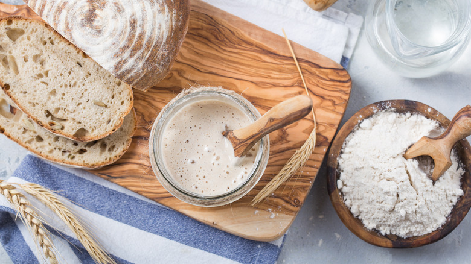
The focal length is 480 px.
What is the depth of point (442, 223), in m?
0.432
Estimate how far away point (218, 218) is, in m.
0.434
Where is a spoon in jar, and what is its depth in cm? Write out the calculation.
Location: (269, 123)
Edge pixels: (232, 144), (310, 99)
Size in the image = sqrt((310 - 232)**2 + (144 - 99)**2) = 90 px
Physical size ~ 6.4 cm
Depth = focal length * physical size / size in the image = 480 * 6.4 / 90 = 34.1 cm
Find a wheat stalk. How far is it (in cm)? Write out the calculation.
Location: (297, 154)
Edge pixels: (262, 200), (283, 29)
Size in the image = sqrt((283 - 262)**2 + (200 - 29)**2) = 172 px
Physical size ~ 15.1 cm
Depth = focal length * physical size / size in the image = 480 * 15.1 / 172 = 42.1 cm
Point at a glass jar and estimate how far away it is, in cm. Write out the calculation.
Location: (162, 166)
Edge pixels: (185, 91), (223, 204)
Size in the image = sqrt((223 - 185)**2 + (204 - 91)**2) = 119 px
Physical size ~ 9.9 cm
Depth = focal length * physical size / size in the image = 480 * 9.9 / 119 = 39.9 cm
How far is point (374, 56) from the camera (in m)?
0.485
